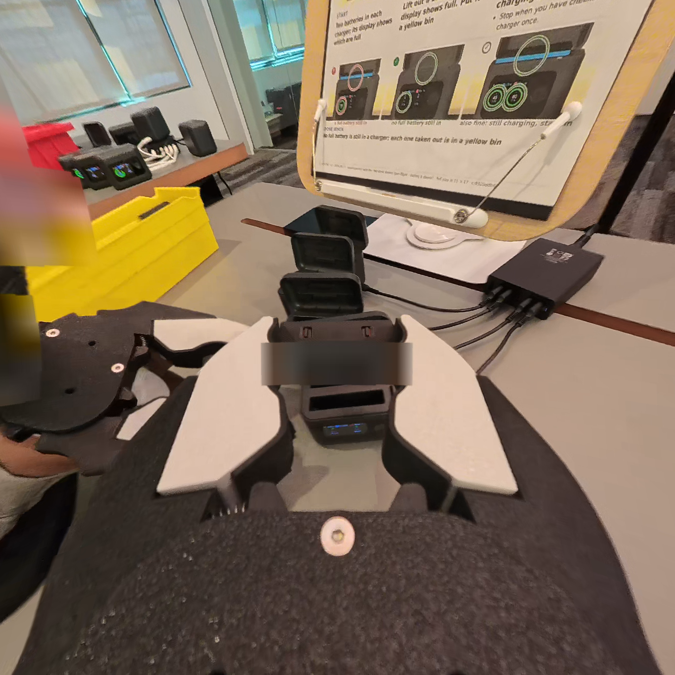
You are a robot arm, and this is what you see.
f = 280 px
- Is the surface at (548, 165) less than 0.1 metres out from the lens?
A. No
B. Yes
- A
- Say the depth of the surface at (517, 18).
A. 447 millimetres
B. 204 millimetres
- B
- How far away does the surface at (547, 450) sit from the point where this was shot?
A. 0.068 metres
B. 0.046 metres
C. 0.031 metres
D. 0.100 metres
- A
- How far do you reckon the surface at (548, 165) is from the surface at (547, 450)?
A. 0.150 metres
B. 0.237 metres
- B
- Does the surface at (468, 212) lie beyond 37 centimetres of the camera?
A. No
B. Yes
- A
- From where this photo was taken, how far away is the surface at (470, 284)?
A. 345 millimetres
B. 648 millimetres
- A
